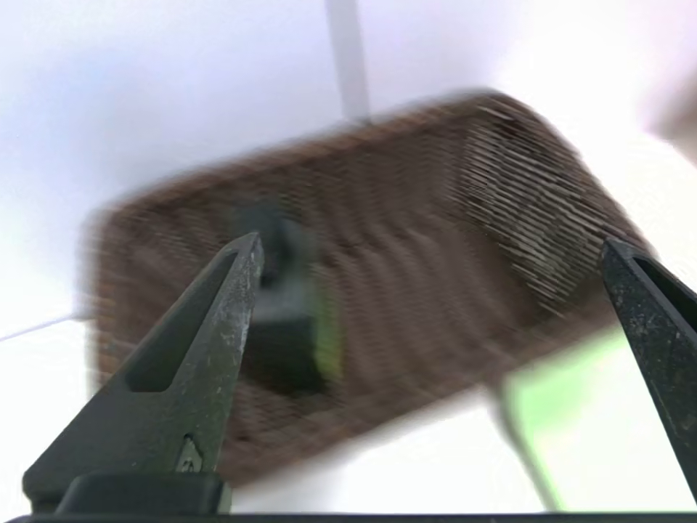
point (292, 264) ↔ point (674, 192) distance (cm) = 35
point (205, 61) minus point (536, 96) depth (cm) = -9
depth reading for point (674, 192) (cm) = 39
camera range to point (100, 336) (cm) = 25
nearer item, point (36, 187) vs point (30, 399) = point (36, 187)
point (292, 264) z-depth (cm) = 24
